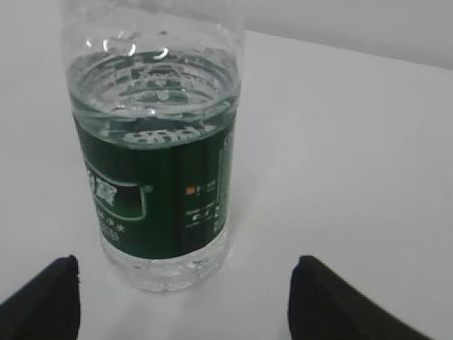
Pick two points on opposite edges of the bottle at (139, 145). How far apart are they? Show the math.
Real span: about 5.5 cm
Endpoints: (80, 145), (232, 145)
Apparent span = 232 - 80 = 152 px
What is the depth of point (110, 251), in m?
0.17
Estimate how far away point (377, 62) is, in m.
0.36
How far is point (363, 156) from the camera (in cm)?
25.8
